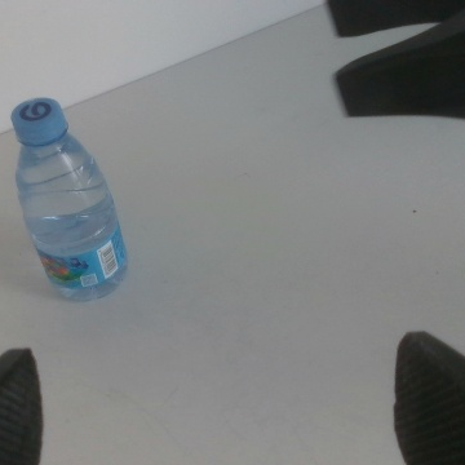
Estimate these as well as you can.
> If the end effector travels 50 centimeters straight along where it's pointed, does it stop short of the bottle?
No
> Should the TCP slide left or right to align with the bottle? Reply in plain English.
The bottle? left.
